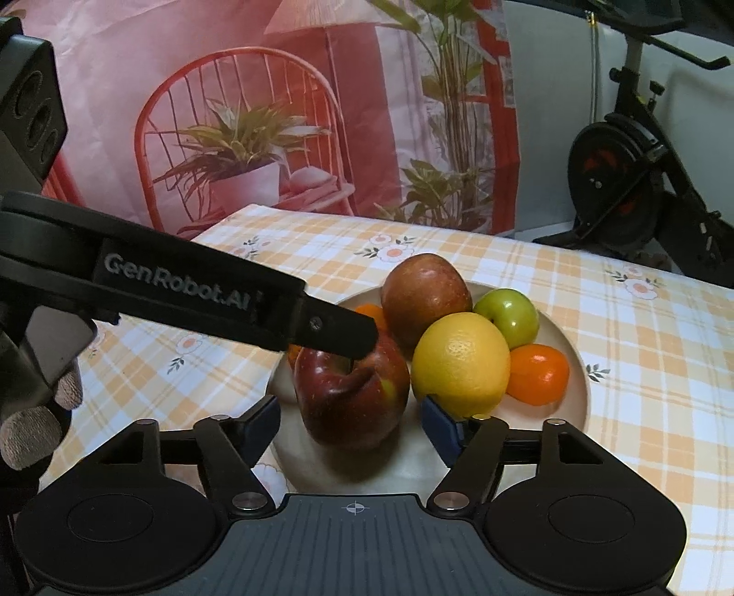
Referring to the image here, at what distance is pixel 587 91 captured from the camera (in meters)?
0.916

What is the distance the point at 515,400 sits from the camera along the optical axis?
0.188 meters

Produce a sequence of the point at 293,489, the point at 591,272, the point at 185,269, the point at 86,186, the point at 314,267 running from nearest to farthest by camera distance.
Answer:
the point at 185,269
the point at 293,489
the point at 591,272
the point at 314,267
the point at 86,186

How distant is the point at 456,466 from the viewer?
0.070 meters

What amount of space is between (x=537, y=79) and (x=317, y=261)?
1254 millimetres

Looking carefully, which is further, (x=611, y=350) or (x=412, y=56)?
(x=412, y=56)

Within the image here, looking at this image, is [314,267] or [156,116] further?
[156,116]

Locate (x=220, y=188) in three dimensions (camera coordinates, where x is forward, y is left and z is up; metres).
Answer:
(0.589, 0.250, 0.253)

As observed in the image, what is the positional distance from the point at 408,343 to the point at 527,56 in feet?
4.370

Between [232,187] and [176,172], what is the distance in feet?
0.379

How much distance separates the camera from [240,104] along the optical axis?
512 millimetres

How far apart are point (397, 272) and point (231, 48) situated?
55.5cm

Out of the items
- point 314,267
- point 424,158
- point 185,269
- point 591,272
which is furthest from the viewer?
point 424,158

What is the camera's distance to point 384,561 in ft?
0.141

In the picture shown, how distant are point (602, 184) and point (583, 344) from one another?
1109 mm

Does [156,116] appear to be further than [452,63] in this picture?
No

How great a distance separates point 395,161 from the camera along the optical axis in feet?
2.295

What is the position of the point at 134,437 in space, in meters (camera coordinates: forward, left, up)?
(0.074, 0.057, -0.031)

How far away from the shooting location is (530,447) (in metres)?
0.081

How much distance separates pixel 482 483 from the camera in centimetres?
6.3

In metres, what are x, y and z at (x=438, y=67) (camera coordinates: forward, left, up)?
(0.592, -0.194, 0.563)

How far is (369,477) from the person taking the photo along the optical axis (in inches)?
6.79

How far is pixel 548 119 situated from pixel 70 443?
1587 mm
